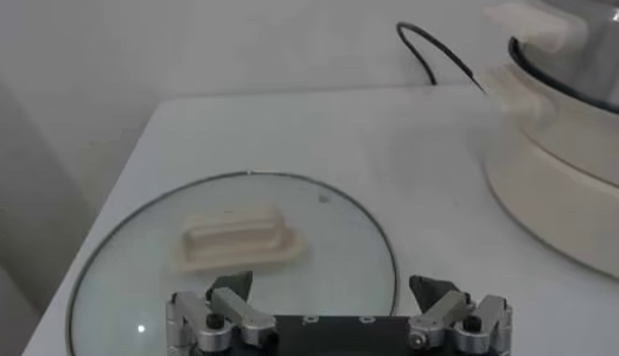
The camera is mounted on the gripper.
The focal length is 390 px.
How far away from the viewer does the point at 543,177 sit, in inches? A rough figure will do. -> It's 14 in away.
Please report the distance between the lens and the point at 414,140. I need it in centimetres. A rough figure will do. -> That's 53 cm.
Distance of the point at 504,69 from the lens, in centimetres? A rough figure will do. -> Around 37 cm.
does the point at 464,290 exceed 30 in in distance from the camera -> nope
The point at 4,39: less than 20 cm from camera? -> nope
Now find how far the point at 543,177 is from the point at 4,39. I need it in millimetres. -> Best guess: 724 mm.
